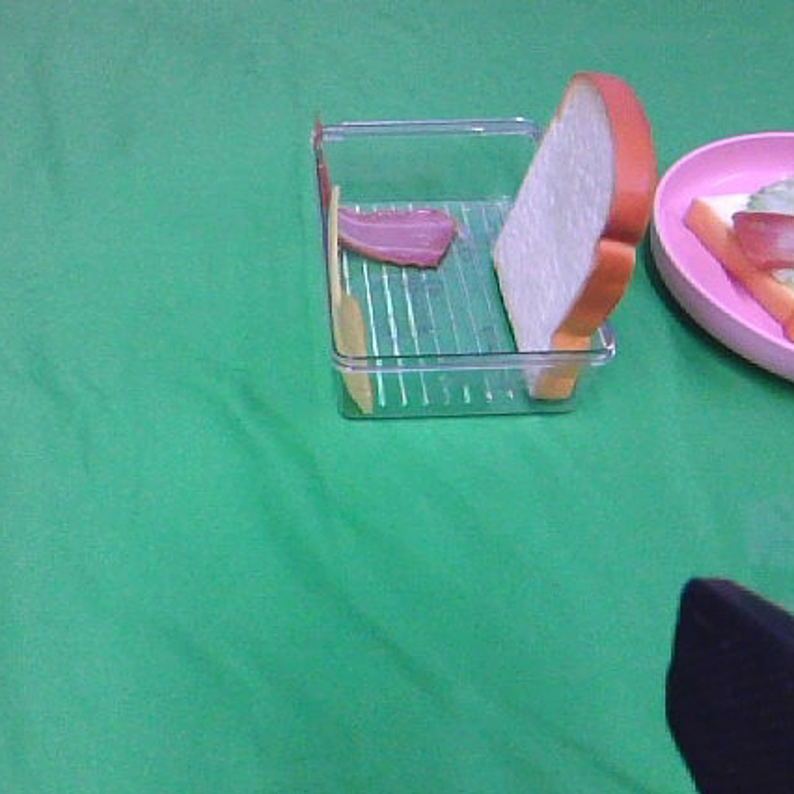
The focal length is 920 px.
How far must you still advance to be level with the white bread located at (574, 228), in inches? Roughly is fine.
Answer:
13 inches
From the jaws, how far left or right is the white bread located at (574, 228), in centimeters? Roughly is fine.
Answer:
right 13 centimeters
